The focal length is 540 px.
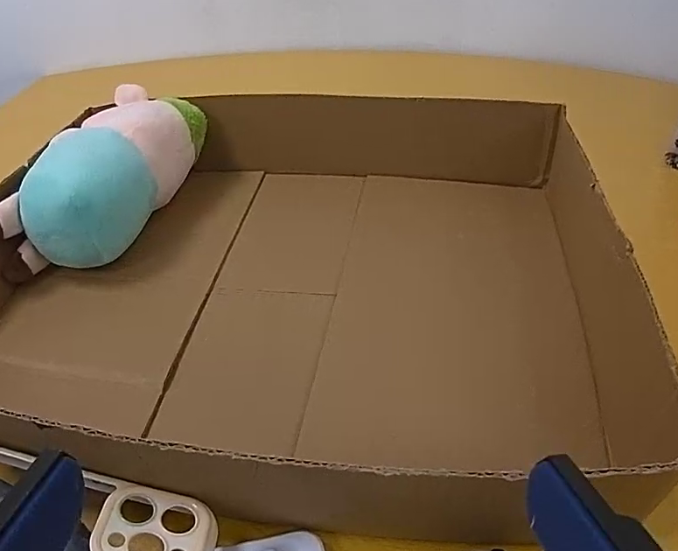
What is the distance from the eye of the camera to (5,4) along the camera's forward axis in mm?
853

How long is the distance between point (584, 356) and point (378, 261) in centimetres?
15.8

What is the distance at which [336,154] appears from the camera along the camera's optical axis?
1.564ft

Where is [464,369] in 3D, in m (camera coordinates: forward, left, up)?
(0.305, -0.074, -0.054)

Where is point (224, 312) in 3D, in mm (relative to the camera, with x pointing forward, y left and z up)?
(348, 75, -24)

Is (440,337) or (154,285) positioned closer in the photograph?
(440,337)

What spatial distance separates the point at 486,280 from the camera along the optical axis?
0.369m

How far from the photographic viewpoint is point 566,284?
0.363 meters

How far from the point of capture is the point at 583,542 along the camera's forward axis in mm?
82

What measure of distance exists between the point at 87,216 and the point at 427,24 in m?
0.714

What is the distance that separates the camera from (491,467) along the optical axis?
25.3 cm

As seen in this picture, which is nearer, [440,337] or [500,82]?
[440,337]

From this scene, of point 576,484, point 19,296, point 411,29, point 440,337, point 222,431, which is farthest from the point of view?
point 411,29

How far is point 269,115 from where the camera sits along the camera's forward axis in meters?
0.461

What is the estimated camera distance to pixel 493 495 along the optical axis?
17.6cm

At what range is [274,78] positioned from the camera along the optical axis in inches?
30.10

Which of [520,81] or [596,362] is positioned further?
[520,81]

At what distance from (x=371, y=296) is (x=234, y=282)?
3.79 inches

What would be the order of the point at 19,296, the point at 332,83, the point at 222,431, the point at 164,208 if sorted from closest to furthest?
the point at 222,431, the point at 19,296, the point at 164,208, the point at 332,83

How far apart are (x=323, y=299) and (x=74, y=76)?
0.857 m

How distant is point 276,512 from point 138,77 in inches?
32.58

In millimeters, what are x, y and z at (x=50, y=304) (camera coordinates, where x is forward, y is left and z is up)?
(356, 212, -20)

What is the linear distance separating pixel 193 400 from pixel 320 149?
26.8 centimetres
